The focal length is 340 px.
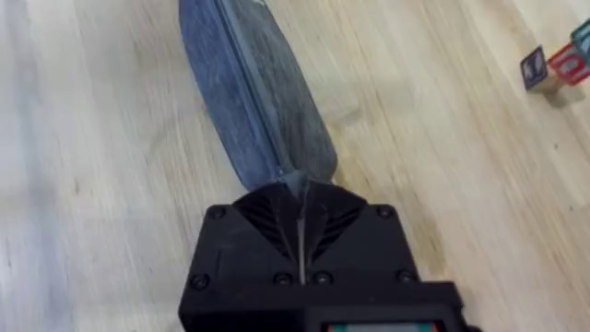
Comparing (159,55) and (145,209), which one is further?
(159,55)

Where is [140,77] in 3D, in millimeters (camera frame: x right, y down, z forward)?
(-148, -79, 314)

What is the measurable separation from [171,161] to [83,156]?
7.9cm

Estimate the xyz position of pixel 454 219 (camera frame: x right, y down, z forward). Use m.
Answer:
(0.129, 0.049, 0.278)

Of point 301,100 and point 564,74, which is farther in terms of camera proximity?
point 564,74

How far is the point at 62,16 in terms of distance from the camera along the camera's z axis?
33.1 cm

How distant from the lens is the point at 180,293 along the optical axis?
26.5cm

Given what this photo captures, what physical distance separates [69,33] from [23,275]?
223 mm

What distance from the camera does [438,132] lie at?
29.8 cm

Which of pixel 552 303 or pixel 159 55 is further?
pixel 159 55

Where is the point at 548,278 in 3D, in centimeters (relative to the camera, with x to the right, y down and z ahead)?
(19.8, 9.3, 26.6)

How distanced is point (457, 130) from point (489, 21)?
4.73 inches

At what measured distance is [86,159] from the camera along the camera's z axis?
294mm

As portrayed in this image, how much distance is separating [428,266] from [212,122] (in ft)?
0.719

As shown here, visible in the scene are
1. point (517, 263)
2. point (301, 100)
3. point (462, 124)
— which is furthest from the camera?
point (462, 124)

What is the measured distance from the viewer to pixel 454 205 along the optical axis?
0.281 meters

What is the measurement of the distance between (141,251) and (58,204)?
0.277ft

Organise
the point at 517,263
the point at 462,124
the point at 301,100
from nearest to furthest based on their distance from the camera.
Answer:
1. the point at 301,100
2. the point at 517,263
3. the point at 462,124

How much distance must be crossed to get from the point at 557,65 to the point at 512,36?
6.4 cm

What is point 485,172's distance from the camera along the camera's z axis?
0.288 metres

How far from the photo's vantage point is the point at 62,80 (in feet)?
1.028

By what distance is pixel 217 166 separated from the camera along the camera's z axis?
29.1 centimetres

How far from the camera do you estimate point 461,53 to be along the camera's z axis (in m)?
0.317
